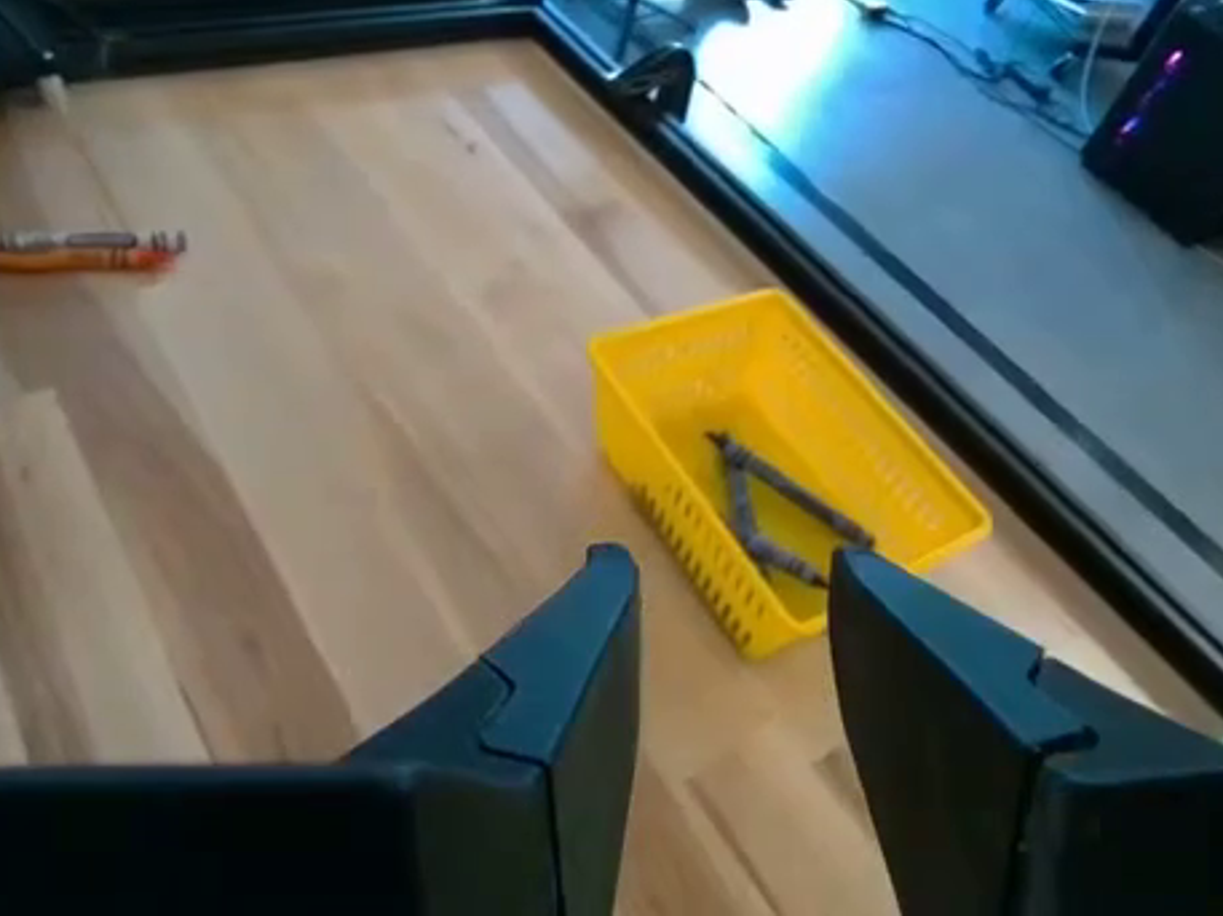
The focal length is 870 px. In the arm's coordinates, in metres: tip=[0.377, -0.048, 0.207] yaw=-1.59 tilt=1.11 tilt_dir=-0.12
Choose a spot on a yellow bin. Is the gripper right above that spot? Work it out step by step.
Yellow bin: at (737, 368)
Where the gripper would land: below the image
Offset right in the image ≈ 0.066 m
Offset up in the image ≈ 0.255 m
Image right, in the arm's axes = (cos(yaw), sin(yaw)) = (cos(-1.59), sin(-1.59)) = (-0.019, -1.000)
Image up, in the arm's axes = (-sin(yaw), cos(yaw)) = (1.000, -0.019)
Move = offset right × image right + offset up × image up = 0.066 × (-0.019, -1.000) + 0.255 × (1.000, -0.019) = (0.254, -0.071) m
Target = tip + move = (0.377, -0.048) + (0.254, -0.071) = (0.631, -0.119) m
Length of the move = √(0.254² + (-0.071)²) = 0.264 m
Lined up (within 0.02 m)? 0.264 ≥ 0.02, so no
